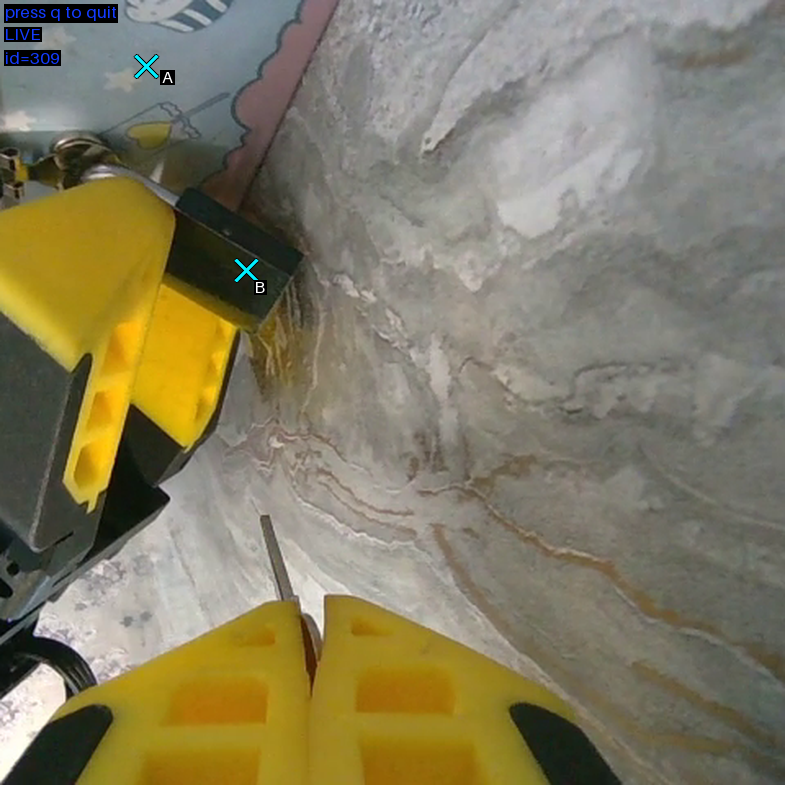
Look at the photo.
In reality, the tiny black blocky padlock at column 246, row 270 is 27 mm wide.
